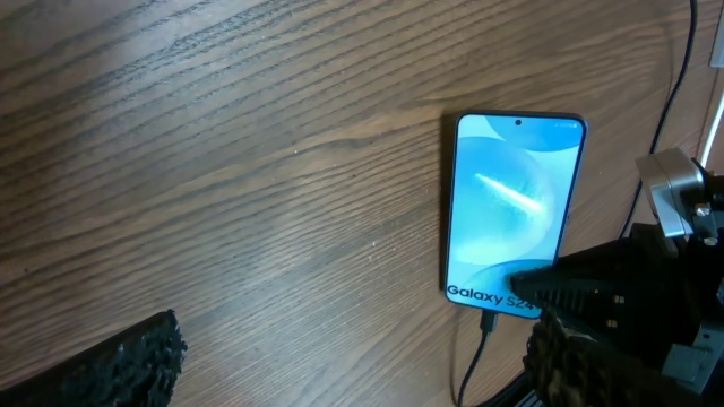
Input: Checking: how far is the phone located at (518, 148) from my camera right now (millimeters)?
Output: About 230 millimeters.
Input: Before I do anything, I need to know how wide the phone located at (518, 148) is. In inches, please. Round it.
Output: 3 inches wide.
